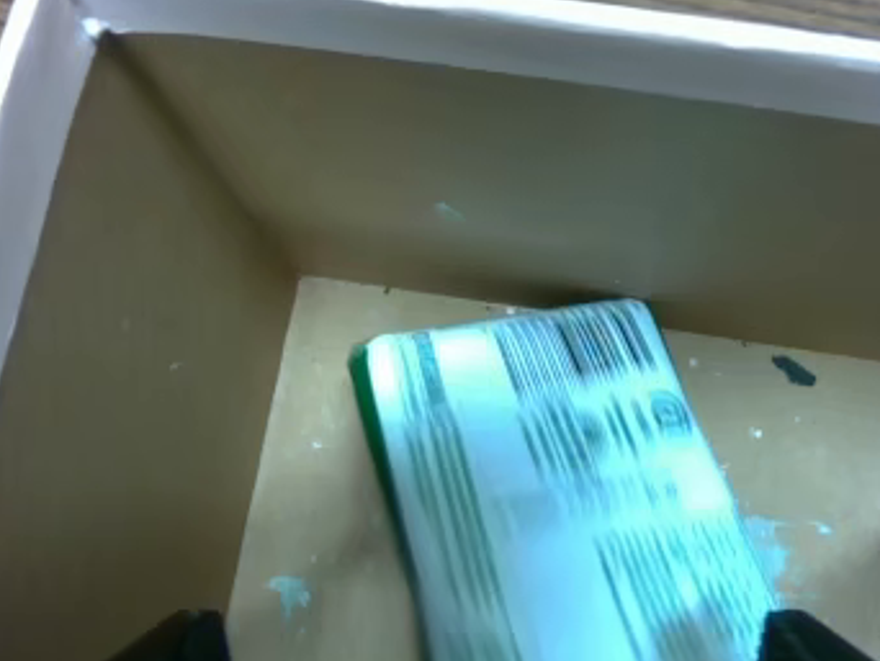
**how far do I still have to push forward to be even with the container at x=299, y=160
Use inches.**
It's 2 inches.

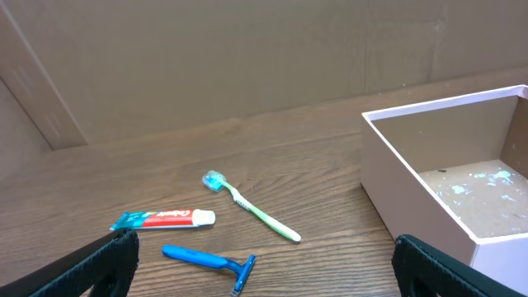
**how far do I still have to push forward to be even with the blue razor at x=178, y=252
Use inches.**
It's 6 inches.

